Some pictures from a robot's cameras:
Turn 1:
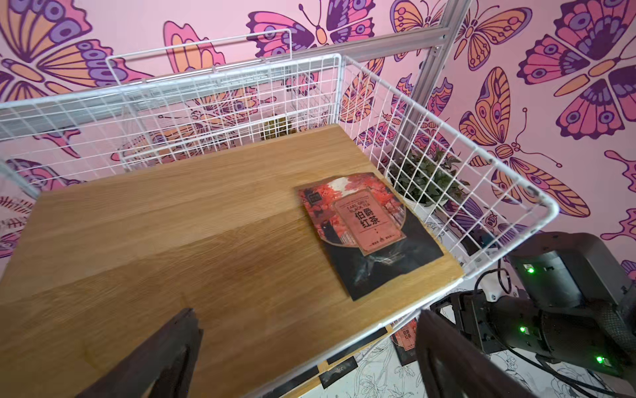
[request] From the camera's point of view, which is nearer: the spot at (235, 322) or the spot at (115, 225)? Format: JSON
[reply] {"answer": "spot at (235, 322)"}
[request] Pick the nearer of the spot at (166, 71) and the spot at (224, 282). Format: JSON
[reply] {"answer": "spot at (224, 282)"}
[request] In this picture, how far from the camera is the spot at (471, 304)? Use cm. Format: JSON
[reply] {"answer_cm": 29.7}
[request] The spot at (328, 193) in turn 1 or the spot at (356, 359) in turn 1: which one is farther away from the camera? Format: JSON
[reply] {"answer": "spot at (356, 359) in turn 1"}
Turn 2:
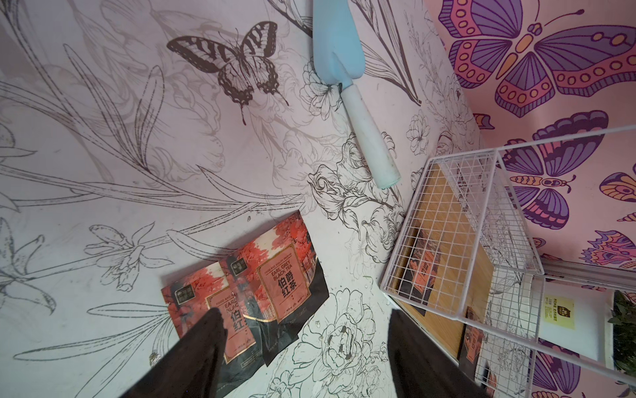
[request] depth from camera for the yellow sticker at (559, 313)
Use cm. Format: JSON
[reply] {"answer_cm": 50.5}
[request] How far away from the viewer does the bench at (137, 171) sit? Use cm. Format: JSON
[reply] {"answer_cm": 13.5}
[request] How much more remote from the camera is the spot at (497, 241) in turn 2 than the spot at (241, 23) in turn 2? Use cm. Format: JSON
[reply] {"answer_cm": 31.1}
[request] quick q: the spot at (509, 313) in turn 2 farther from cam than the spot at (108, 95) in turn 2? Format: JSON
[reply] {"answer": true}
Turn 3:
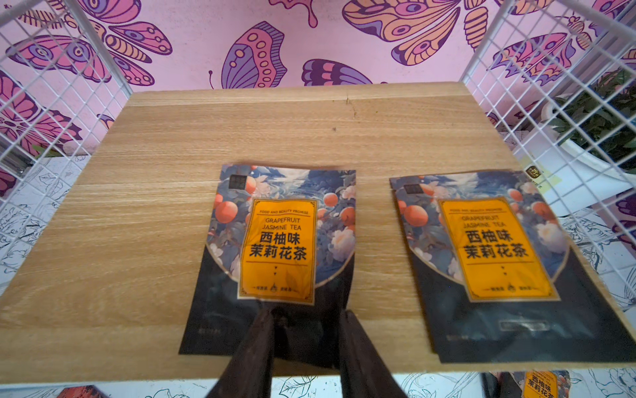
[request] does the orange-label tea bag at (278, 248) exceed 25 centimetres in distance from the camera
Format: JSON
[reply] {"answer": false}
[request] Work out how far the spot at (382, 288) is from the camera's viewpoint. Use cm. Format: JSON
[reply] {"answer_cm": 10.5}
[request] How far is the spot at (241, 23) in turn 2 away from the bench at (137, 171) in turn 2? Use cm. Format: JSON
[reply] {"answer_cm": 13.0}
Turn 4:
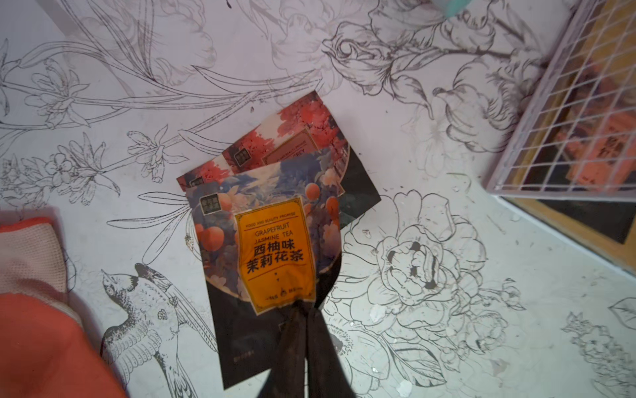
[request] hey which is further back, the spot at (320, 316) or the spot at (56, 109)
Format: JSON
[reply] {"answer": "spot at (56, 109)"}
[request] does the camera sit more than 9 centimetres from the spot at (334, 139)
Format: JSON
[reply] {"answer": true}
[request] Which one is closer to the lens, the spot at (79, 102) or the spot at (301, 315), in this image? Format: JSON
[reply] {"answer": "spot at (301, 315)"}
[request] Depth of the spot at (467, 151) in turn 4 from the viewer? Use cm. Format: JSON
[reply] {"answer_cm": 16.3}
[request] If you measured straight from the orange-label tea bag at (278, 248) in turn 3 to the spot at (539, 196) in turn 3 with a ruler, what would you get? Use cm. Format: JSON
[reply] {"answer_cm": 14.7}
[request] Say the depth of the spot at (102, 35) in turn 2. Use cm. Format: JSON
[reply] {"answer_cm": 12.7}
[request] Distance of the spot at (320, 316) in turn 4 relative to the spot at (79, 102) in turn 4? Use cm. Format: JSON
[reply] {"answer_cm": 21.5}
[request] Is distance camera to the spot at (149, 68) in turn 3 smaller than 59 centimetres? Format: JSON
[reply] {"answer": true}
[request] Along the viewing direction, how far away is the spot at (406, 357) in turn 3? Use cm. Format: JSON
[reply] {"answer_cm": 9.1}
